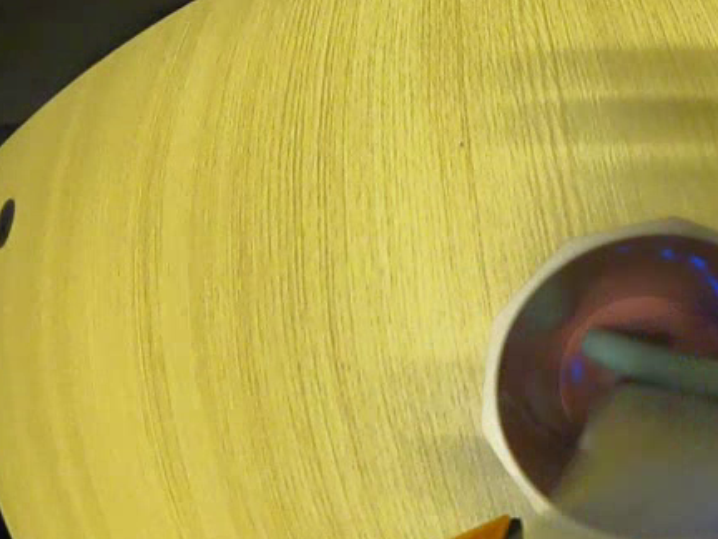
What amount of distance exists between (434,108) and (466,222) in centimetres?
7.9

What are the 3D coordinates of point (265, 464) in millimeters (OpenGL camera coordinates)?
(-61, -116, -279)

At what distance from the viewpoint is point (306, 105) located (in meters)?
0.328

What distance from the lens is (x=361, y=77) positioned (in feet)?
1.023

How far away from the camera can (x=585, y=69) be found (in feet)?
0.812

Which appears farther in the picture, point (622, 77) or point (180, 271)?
point (180, 271)

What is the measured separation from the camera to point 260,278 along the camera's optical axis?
310mm

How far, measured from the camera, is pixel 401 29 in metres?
0.308

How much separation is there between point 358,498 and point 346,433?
38 millimetres

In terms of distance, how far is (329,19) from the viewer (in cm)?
33.3

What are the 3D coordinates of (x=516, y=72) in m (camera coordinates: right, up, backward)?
(0.075, 0.123, -0.265)

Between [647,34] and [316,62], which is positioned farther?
[316,62]

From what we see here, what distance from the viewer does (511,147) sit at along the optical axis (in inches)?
10.08

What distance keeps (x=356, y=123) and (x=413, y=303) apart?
4.96 inches

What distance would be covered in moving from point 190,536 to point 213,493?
5.2 centimetres

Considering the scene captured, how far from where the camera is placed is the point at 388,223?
0.911 feet

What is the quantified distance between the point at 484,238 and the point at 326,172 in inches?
4.24

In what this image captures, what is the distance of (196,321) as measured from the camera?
13.06 inches

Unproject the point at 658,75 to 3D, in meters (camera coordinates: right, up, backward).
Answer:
(0.143, 0.120, -0.229)
